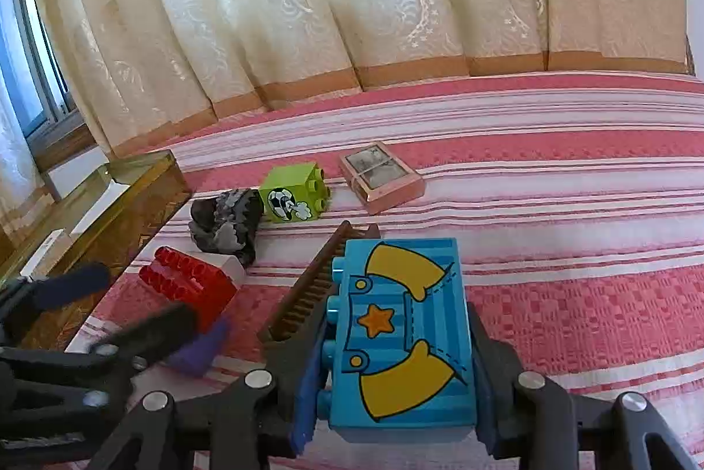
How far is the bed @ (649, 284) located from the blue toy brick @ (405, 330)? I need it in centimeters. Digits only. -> 14.0
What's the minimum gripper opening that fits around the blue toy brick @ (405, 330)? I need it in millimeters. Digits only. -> 38
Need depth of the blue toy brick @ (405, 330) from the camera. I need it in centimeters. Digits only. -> 9.5
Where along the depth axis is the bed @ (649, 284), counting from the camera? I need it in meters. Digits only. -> 0.148
